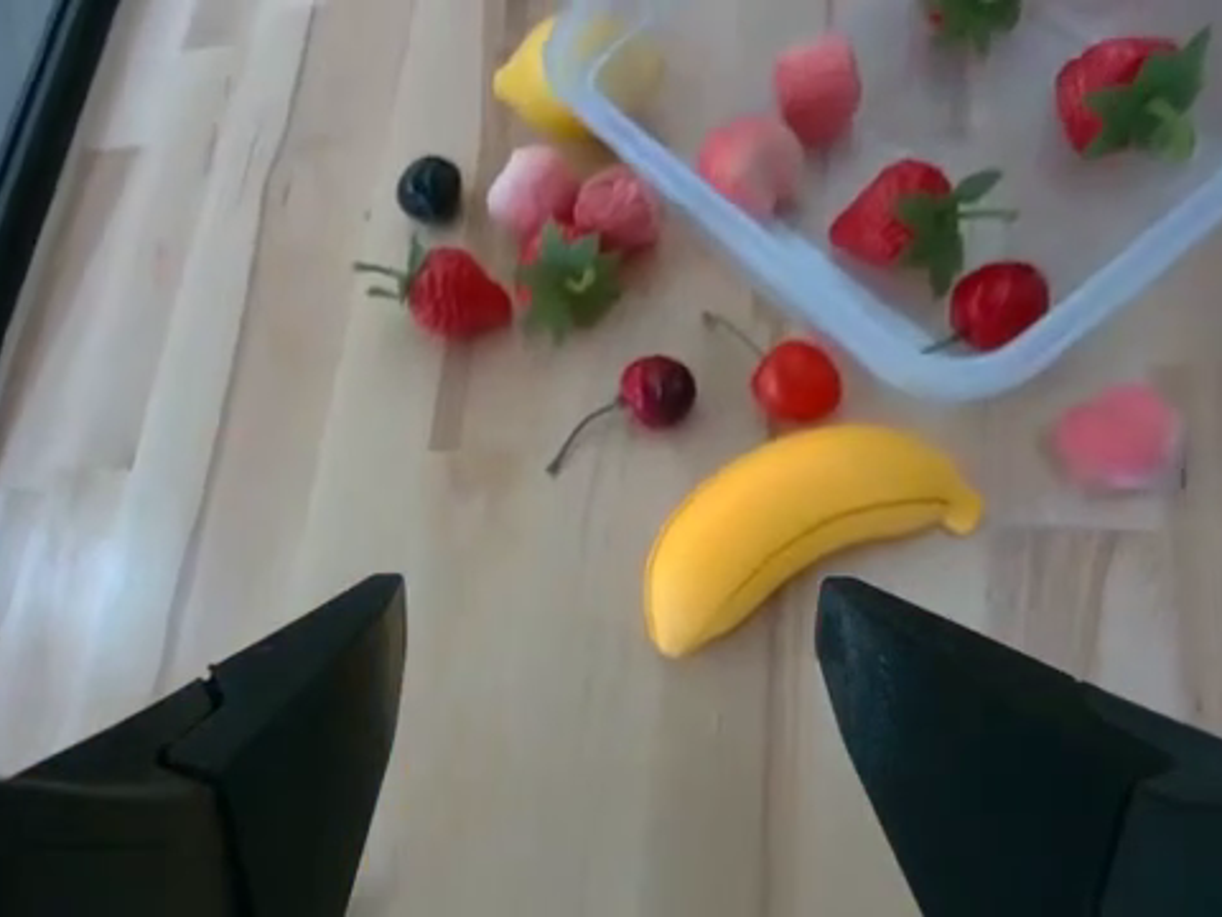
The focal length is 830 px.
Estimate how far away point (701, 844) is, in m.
0.226
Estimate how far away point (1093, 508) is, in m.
0.222
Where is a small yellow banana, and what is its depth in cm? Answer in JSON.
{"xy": [800, 520], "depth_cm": 21.5}
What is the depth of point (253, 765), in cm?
6.3
